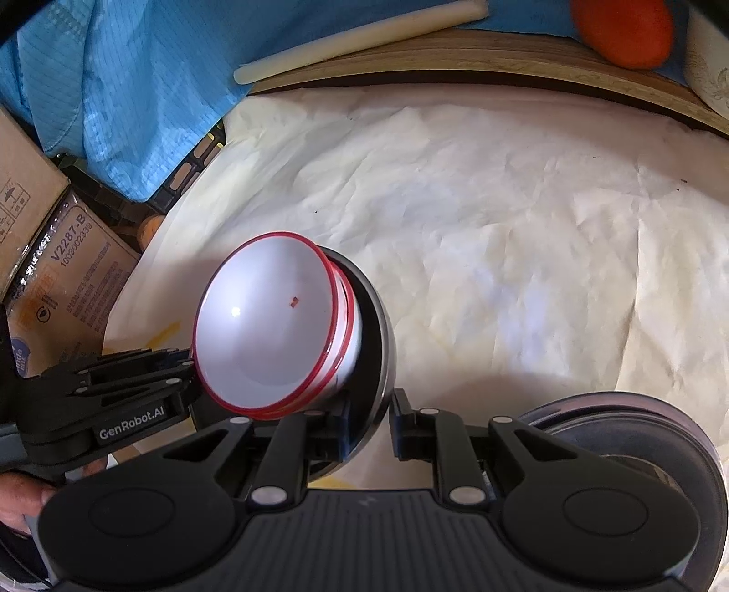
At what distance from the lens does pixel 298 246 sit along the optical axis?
0.144 m

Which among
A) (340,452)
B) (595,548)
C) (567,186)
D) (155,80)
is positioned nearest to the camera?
(595,548)

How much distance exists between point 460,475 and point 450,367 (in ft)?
0.374

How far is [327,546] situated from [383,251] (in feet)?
0.599

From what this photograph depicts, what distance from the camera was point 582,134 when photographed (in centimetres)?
18.0

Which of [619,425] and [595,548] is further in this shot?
[619,425]

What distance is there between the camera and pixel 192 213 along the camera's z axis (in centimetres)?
28.8

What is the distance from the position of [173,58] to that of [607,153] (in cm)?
36.9

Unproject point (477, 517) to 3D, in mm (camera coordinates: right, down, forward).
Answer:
(19, 35, 48)

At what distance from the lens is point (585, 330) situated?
5.88 inches

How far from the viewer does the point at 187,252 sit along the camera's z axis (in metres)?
0.282

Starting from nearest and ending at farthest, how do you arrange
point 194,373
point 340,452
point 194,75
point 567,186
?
point 340,452
point 194,373
point 567,186
point 194,75

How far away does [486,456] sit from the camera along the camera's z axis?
0.083m

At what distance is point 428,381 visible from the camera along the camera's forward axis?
0.175 metres

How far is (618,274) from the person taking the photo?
0.149 metres

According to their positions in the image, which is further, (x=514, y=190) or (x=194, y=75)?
(x=194, y=75)

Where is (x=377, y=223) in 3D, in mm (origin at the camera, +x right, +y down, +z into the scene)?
(5, -61, 218)

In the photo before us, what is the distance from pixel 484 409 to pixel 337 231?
0.148m

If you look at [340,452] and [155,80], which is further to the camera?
[155,80]

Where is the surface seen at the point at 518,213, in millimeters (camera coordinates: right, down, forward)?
(91, -62, 185)

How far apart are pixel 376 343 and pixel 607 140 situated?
21.7 centimetres

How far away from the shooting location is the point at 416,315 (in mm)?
189

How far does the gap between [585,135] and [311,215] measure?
0.213 metres
